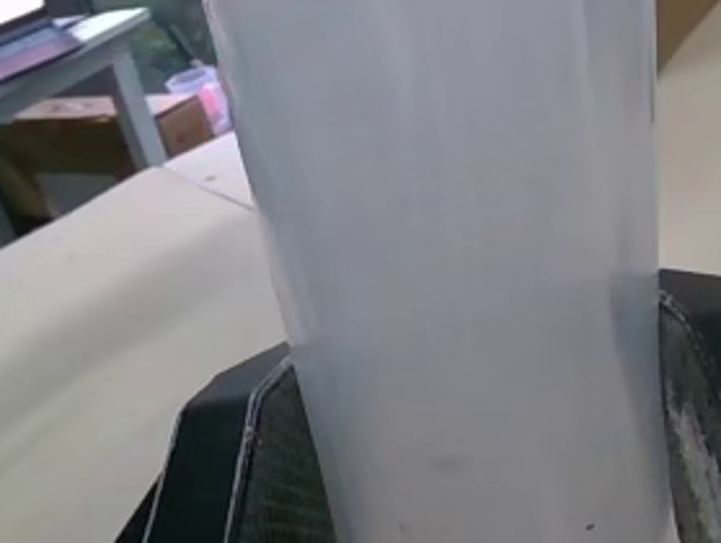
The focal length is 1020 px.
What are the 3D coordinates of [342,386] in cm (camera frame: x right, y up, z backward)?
(-0.1, -1.0, -8.4)

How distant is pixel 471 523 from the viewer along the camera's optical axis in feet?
0.29

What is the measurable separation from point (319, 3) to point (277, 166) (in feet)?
0.04

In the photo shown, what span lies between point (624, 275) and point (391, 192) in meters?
0.02

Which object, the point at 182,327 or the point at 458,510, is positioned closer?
the point at 458,510

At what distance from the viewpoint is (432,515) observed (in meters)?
0.09

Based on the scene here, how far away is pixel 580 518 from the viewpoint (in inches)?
3.43

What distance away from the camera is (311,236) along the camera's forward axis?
0.08 meters

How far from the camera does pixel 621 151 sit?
7.9cm

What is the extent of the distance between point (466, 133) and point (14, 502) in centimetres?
36.5

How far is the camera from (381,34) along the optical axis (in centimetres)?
7.5

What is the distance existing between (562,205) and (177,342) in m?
0.42

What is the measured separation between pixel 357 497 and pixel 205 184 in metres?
0.60

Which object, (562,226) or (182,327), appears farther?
(182,327)

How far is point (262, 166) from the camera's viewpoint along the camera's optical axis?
0.265 ft

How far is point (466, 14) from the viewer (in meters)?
0.07

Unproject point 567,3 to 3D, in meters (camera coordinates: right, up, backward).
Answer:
(0.015, 0.020, -0.075)

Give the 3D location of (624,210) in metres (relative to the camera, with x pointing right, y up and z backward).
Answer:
(0.021, 0.005, -0.081)

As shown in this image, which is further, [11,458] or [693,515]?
[11,458]

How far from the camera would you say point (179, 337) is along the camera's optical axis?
49.0cm
